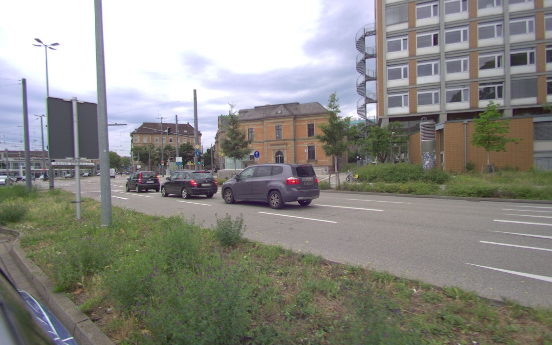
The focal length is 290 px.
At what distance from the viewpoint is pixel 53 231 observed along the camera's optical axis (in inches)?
281

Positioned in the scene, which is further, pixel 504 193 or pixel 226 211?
pixel 504 193

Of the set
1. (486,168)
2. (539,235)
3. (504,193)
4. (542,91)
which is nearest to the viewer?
(539,235)

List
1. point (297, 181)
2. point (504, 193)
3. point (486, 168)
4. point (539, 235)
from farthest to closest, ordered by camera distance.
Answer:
point (486, 168) > point (504, 193) > point (297, 181) > point (539, 235)

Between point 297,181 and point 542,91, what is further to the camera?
point 542,91

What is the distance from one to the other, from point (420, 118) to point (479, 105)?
6.58 m

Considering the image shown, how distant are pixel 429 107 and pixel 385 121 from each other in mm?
5436

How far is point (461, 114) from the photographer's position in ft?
118

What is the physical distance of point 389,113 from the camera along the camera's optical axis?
38458mm

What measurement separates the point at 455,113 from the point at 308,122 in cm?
2438

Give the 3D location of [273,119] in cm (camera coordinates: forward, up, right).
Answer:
(5491, 977, 27)

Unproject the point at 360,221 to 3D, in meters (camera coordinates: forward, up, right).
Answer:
(7.79, -1.32, 2.40)

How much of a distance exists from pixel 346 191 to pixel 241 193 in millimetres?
9315

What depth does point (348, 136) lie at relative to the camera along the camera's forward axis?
1832cm

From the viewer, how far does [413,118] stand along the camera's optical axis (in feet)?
124

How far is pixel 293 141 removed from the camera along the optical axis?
5404 cm

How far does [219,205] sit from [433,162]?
15.8 metres

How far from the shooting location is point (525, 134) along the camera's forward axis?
23.7 m

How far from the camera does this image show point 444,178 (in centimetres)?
1895

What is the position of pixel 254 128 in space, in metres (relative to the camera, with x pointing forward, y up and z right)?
(57.60, 8.34, -3.53)

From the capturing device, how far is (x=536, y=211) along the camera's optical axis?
30.8ft

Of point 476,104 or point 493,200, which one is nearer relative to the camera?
point 493,200

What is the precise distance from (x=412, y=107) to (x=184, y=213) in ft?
118
